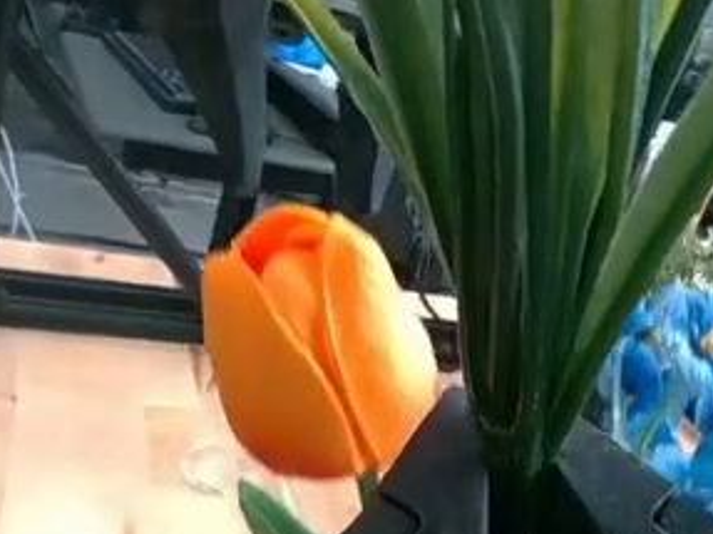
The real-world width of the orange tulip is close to 3 cm.
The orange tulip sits 12 cm from the camera.
